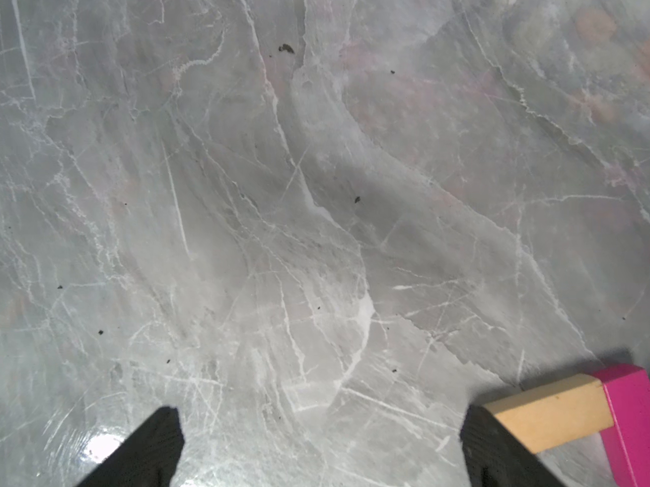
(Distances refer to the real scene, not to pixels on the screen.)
The spot at pixel (25, 298) is how far from the spot at pixel (638, 298)? No need to be exact. Roughly 370 millimeters.
What's the spatial distance between the spot at pixel (404, 425) and the spot at pixel (99, 68)? No need to be exact. approx 272 millimeters
Work out which of the spot at pixel (538, 61) and the spot at pixel (25, 298) is closer to the camera. The spot at pixel (25, 298) is the nearer one.
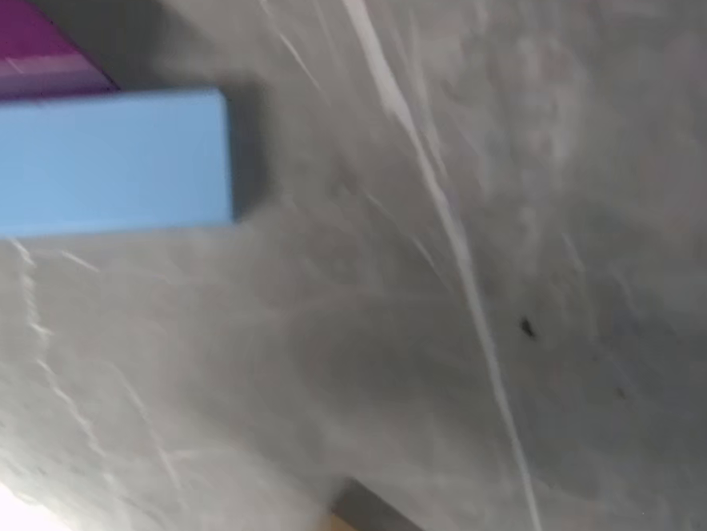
The spot at pixel (385, 306) is how far from the spot at pixel (469, 373)? No need to be exact. Roughly 29 millimeters.
What's the spatial distance between the spot at pixel (597, 25) and the spot at pixel (225, 290)? No need to be exact. approx 117 millimeters
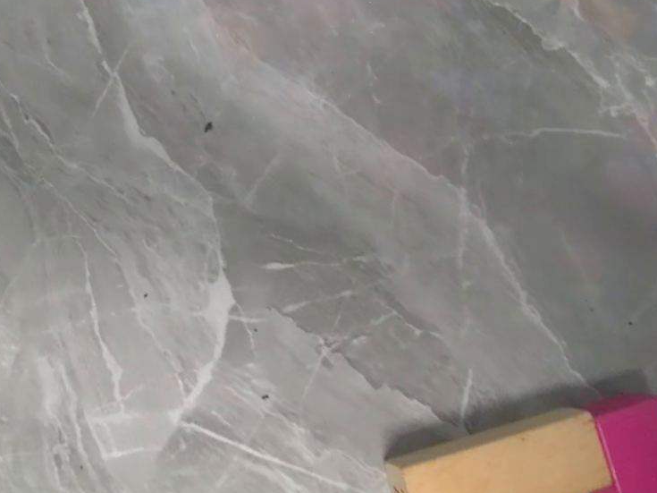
The spot at pixel (79, 199) is how far from the spot at pixel (627, 77)? No need to be exact. Roughly 240 millimeters.
What's the spatial distance between the spot at pixel (648, 110) and the spot at pixel (213, 352)? No need to be exact. approx 214 millimeters
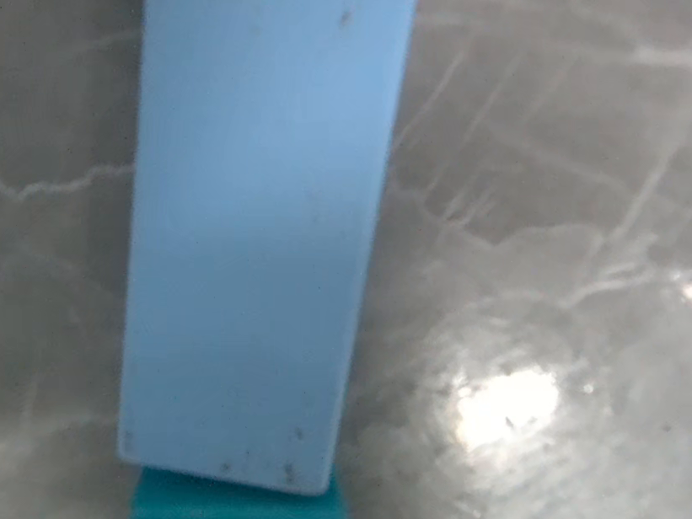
The spot at pixel (147, 77) is how far from the spot at pixel (212, 115)? No need to be exact. Roughly 8 millimeters.
What's the spatial distance between the spot at pixel (452, 431) and the spot at pixel (361, 452)? No need to be exact. approx 14 millimeters
